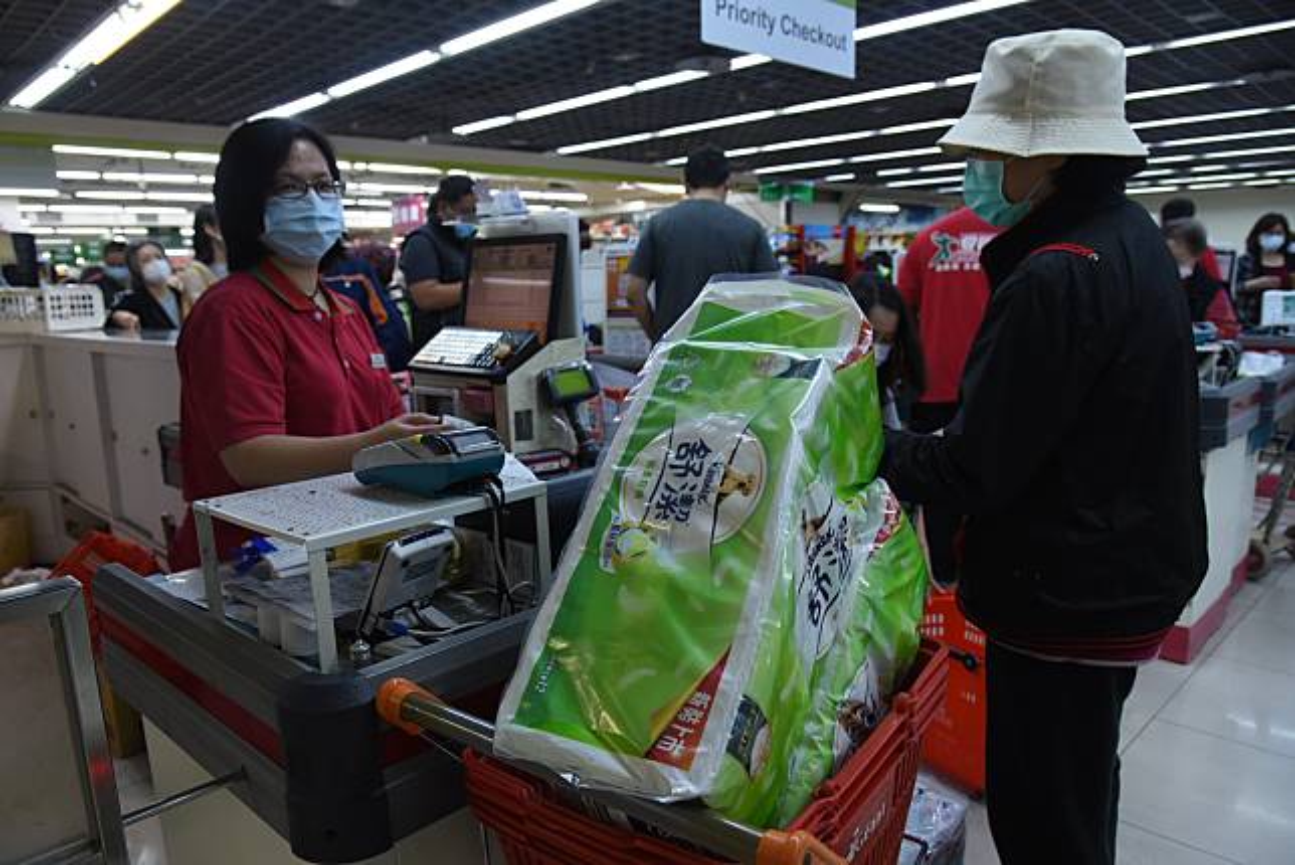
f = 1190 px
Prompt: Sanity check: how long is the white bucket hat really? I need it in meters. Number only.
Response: 0.29

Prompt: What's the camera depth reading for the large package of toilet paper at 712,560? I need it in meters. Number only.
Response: 1.25

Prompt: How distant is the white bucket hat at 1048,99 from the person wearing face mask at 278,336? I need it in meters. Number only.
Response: 1.26

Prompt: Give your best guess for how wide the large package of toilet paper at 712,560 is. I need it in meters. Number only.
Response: 0.37

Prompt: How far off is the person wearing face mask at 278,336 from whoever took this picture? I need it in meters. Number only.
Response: 1.95

